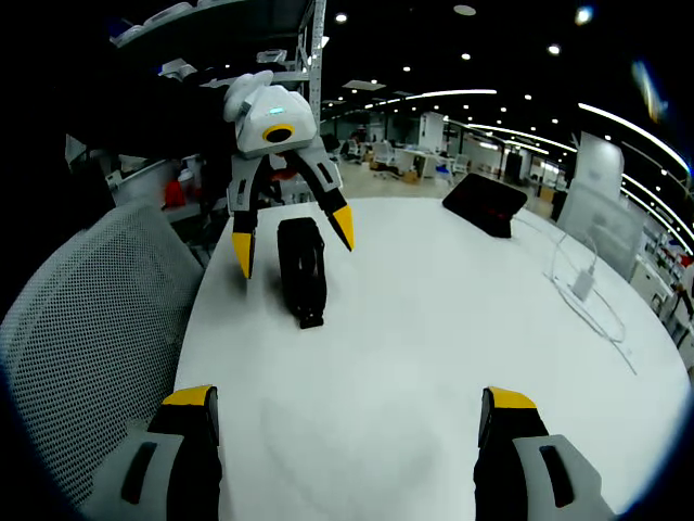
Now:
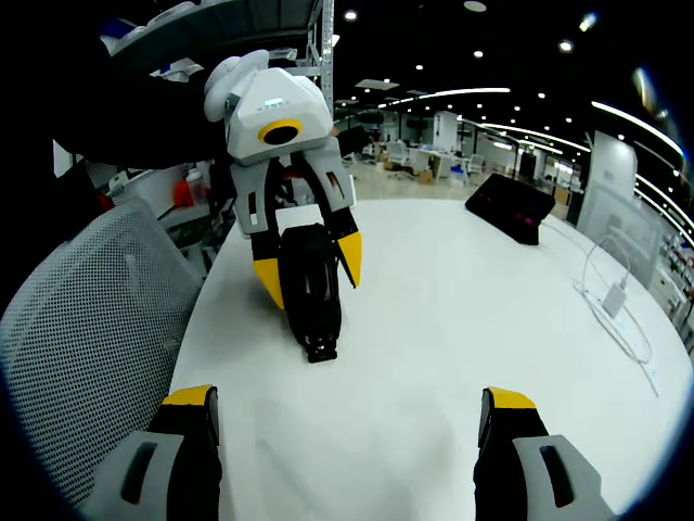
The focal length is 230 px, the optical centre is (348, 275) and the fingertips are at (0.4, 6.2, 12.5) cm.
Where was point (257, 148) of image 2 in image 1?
[260, 144]
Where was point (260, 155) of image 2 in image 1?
[262, 150]
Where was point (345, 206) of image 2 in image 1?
[335, 187]
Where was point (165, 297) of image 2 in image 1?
[169, 291]
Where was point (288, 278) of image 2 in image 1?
[285, 262]
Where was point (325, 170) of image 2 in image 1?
[316, 162]
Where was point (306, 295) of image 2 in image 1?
[299, 271]
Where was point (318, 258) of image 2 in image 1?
[307, 243]
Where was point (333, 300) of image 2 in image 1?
[320, 276]
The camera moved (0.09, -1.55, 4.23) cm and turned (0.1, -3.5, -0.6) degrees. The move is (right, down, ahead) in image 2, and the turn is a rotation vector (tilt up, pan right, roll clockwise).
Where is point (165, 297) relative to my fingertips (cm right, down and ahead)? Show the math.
In image 1: (169, 291)
Lens distortion: too large to triangulate
Depth by eye ≈ 20.7 cm
Right of the camera ≈ -21.6 cm
Down from the camera ≈ 2.6 cm
From the fingertips = (right, down, depth) − fingertips = (-21.6, 2.6, 20.7) − (0.4, 6.2, 12.5) = (-22.0, -3.6, 8.2) cm
Is that point where the fingertips would close? no
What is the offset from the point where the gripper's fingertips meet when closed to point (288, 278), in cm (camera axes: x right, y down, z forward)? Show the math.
In image 1: (285, 262)
Lens distortion: small
Without the rotation = (285, 262) rotated by (-0.1, 3.5, 0.6) degrees = (300, 262)
Parallax in y = 262 − 278 = -16 px
Pixels from centre = 262 − 275 = -13 px
Depth = (focal length × move down − pixels from centre × move ahead) ÷ parallax = (230 × (-1.55) − (-13) × 4.23) ÷ (-16) = (-356.5 − (-54.99)) ÷ (-16) = -301.51 ÷ (-16) = 18.8 cm
Right of the camera = (x − centre x) × depth ÷ focal length = (288 − 348) × 18.8 ÷ 230 = -4.9 cm
Down from the camera = (y − centre y) × depth ÷ focal length = (278 − 275) × 18.8 ÷ 230 = 0.2 cm
From the fingertips = (right, down, depth) − fingertips = (-4.9, 0.2, 18.8) − (0.4, 6.2, 12.5) = (-5.3, -6.0, 6.3) cm
Is that point where the fingertips would close? no
